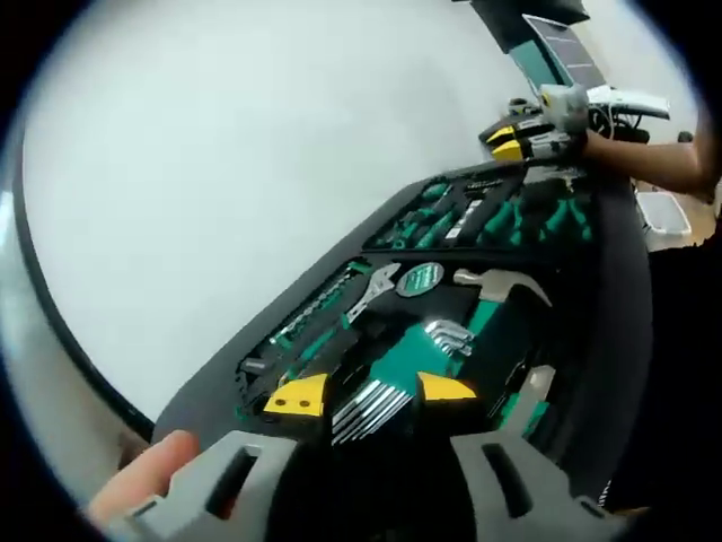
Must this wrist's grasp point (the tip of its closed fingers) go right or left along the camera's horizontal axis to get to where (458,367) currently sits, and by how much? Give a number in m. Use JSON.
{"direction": "right", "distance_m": 0.063}

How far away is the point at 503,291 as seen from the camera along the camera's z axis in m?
0.168

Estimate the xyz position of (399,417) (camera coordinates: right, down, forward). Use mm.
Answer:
(21, 92, 129)

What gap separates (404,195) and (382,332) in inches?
20.70

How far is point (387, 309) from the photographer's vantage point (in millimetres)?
234

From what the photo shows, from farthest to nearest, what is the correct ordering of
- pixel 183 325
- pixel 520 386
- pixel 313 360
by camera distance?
pixel 183 325
pixel 313 360
pixel 520 386

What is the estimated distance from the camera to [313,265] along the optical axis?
65.2cm

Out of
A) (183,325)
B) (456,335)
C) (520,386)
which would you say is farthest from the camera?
(183,325)

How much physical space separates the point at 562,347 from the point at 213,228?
657 mm

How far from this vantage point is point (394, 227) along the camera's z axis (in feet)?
1.428

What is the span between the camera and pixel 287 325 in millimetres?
337

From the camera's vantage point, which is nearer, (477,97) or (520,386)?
(520,386)

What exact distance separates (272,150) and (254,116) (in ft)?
0.410

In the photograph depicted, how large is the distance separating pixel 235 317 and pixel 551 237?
2.157 ft

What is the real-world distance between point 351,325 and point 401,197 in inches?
20.64

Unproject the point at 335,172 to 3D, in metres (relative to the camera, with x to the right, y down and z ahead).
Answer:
(-0.092, -0.295, 0.670)

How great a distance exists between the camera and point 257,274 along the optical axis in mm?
579

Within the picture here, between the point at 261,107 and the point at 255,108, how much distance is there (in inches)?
0.67

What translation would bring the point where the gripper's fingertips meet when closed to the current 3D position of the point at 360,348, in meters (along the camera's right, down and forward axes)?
(-0.003, 0.019, 0.084)

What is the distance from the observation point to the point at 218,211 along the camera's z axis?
0.505 m

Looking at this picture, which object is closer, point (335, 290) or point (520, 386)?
point (520, 386)

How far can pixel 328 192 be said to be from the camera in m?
0.666

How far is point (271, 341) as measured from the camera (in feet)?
1.060

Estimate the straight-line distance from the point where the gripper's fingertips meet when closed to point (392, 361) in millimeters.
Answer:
59

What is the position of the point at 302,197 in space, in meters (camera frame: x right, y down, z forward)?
(-0.176, -0.205, 0.627)

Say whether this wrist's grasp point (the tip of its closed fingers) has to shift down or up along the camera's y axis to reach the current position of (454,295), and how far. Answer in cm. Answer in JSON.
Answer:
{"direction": "up", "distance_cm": 2.9}

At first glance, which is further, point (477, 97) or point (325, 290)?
point (477, 97)
